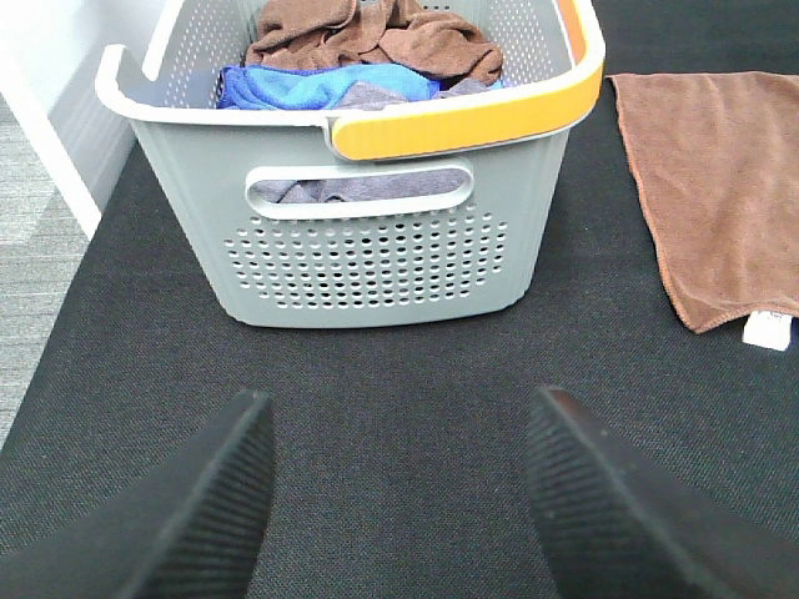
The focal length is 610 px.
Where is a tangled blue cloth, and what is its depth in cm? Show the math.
Location: (254, 87)
Edges: (223, 88), (439, 85)
Apparent size = √((439 − 223)² + (88 − 85)²) = 216 px
Real size ≈ 18.4 cm
Depth = focal length × real size / apparent size = 610 × 18.4 / 216 = 52.0 cm
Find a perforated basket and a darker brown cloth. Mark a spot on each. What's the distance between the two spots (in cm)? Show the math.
Perforated basket: pixel (451, 255), depth ≈ 38.7 cm
Darker brown cloth: pixel (303, 34), depth ≈ 58.2 cm
Difference across the image ≈ 24.5 cm
Depth difference = 58.2 − 38.7 = 19.5 cm
Distance = √(difference across the image² + depth difference²) = √(24.5² + 19.5²) = 31.3 cm
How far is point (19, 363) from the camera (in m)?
1.337
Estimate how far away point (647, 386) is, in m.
0.402
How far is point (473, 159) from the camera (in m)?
0.324
